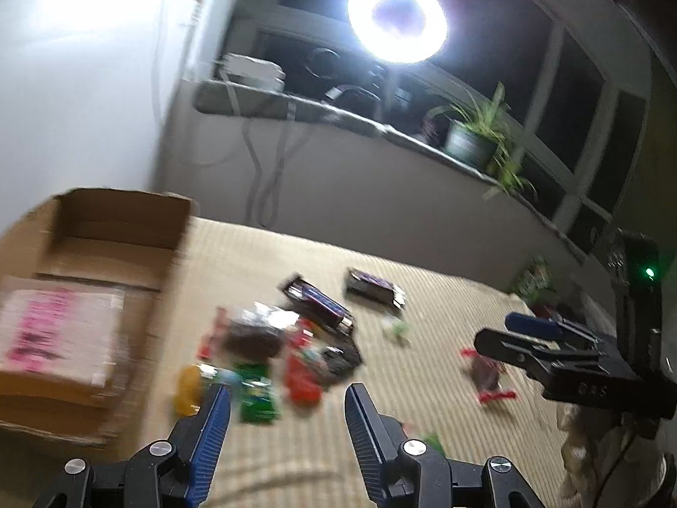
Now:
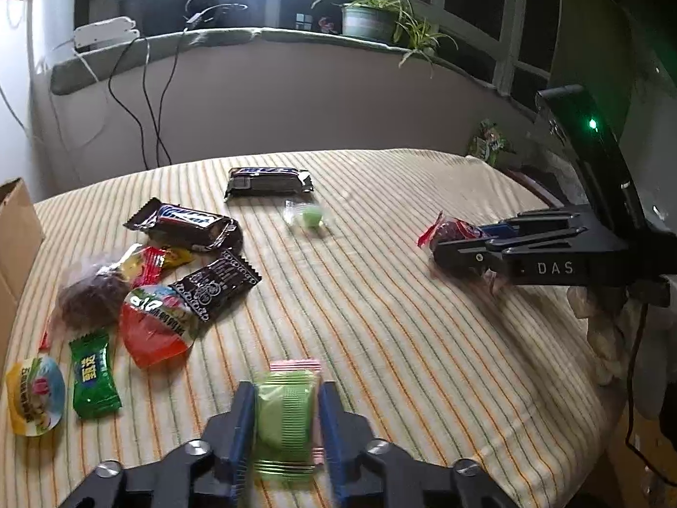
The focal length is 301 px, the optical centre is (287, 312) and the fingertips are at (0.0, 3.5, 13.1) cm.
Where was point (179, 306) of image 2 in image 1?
[323, 368]
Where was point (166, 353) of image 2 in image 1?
[311, 395]
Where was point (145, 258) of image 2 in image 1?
[299, 325]
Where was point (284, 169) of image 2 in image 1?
[386, 283]
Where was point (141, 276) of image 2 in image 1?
[294, 337]
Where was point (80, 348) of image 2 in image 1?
[247, 371]
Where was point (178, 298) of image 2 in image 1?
[322, 363]
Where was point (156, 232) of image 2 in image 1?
[302, 304]
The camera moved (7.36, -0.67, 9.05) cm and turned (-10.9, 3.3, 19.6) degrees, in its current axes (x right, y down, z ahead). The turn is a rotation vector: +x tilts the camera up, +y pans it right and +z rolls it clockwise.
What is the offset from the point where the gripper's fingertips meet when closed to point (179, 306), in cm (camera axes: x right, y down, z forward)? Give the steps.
In image 1: (323, 368)
Lens distortion: small
With the camera's turn undone = (323, 368) rotated by (10.9, -3.3, -19.6) degrees = (312, 299)
Parallax in x = 312 - 179 = 133 px
Pixels from centre = 312 - 287 = 25 px
Depth = (focal length * move right - pixels from centre * move ahead) / parallax = (301 * 7.36 - 25 * 9.05) / 133 = (2215.36 - 226.25) / 133 = 1989.11 / 133 = 15.0 cm
Right of the camera ≈ -5.6 cm
Down from the camera ≈ -0.3 cm
From the fingertips = (right, down, depth) - fingertips = (-5.6, -0.3, 15.0) - (0.0, 3.5, 13.1) = (-5.6, -3.8, 1.9) cm
Between the fingers? no
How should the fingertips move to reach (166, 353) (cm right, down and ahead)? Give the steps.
In image 1: (311, 395)
Lens distortion: too large to triangulate
Depth by eye ≈ 12.7 cm
Right of the camera ≈ -5.5 cm
Down from the camera ≈ 1.8 cm
From the fingertips = (right, down, depth) - fingertips = (-5.5, 1.8, 12.7) - (0.0, 3.5, 13.1) = (-5.5, -1.7, -0.4) cm
Between the fingers? no
